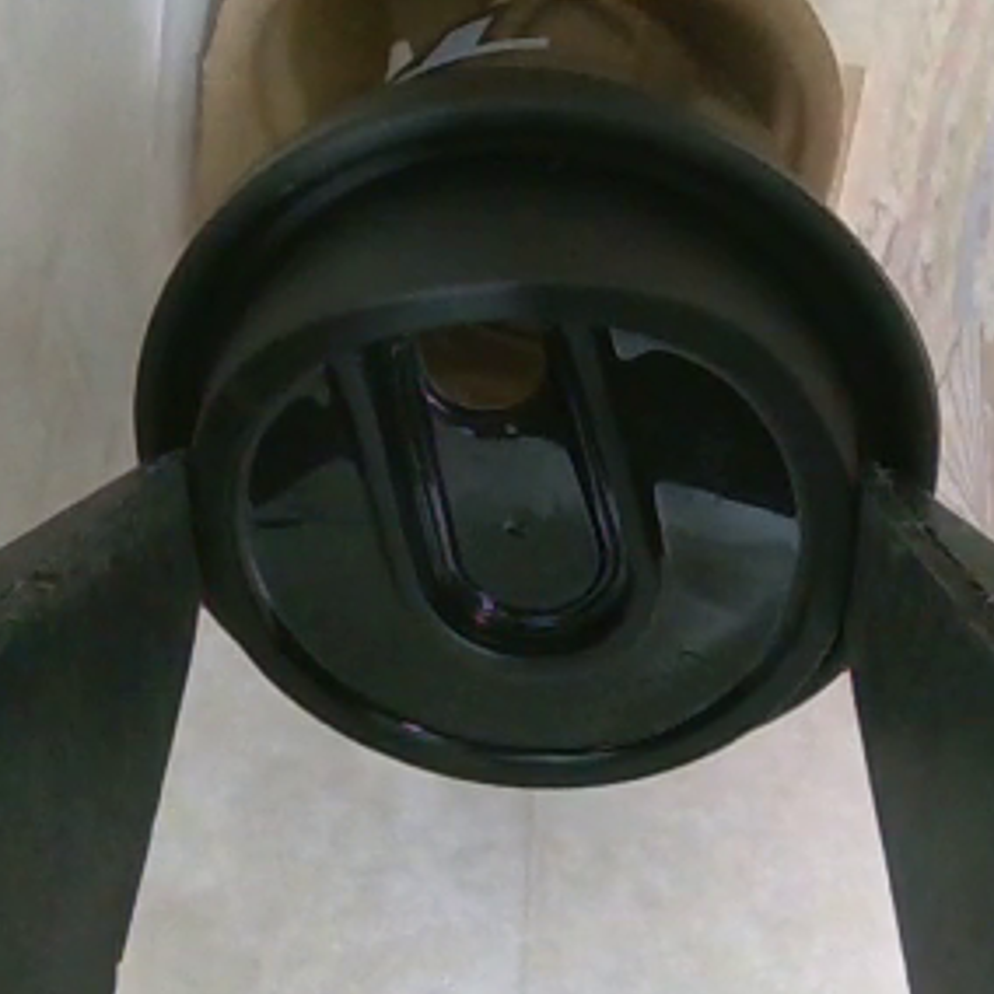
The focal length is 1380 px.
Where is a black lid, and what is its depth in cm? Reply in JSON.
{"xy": [526, 383], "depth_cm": 14.2}
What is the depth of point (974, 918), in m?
0.098
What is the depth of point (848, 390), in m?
0.150
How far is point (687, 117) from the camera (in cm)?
14.4
